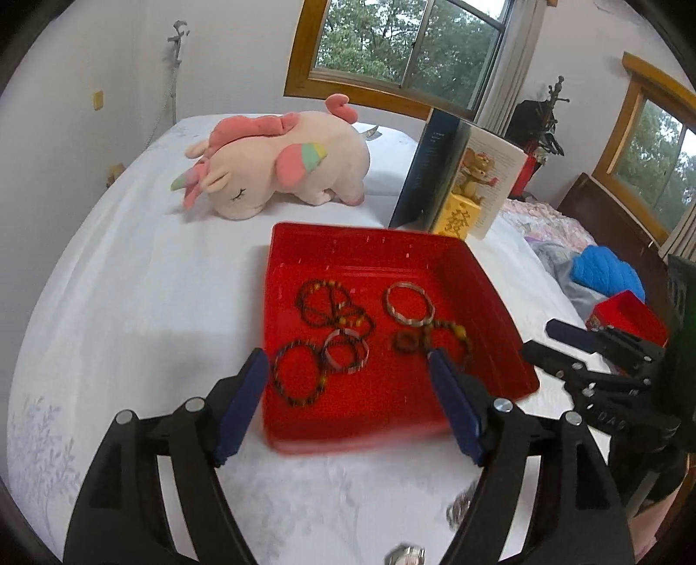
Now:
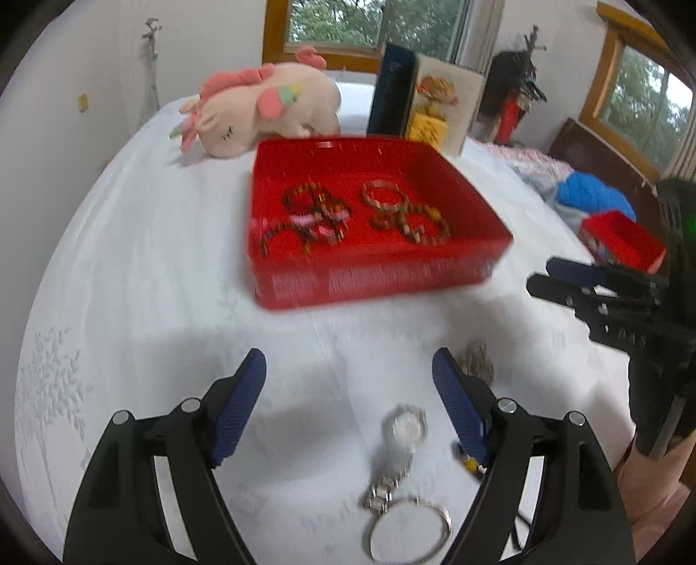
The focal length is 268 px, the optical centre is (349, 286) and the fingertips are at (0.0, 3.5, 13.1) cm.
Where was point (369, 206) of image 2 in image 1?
[393, 317]
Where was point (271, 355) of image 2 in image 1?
[281, 498]
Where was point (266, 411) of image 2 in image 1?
[278, 548]
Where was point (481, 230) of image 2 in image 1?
[507, 364]
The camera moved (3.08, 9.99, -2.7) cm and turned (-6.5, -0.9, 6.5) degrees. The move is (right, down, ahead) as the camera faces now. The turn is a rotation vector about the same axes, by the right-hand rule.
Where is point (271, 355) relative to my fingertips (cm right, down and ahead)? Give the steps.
Same point in image 1: (281, 498)
Lens distortion: too large to triangulate
Estimated depth ≈ 20.4 cm
Right of the camera ≈ -6.3 cm
Down from the camera ≈ 5.6 cm
From the fingertips = (right, down, depth) − fingertips = (-6.3, 5.6, 20.4) − (0.0, 3.5, 13.1) = (-6.3, 2.1, 7.3) cm
Would the fingertips close on that exact spot? no
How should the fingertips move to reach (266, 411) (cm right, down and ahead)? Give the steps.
Same point in image 1: (278, 548)
Lens distortion: too large to triangulate
Estimated depth ≈ 17.5 cm
Right of the camera ≈ -6.1 cm
Down from the camera ≈ 9.2 cm
From the fingertips = (right, down, depth) − fingertips = (-6.1, 9.2, 17.5) − (0.0, 3.5, 13.1) = (-6.1, 5.7, 4.4) cm
Would the fingertips close on that exact spot? no
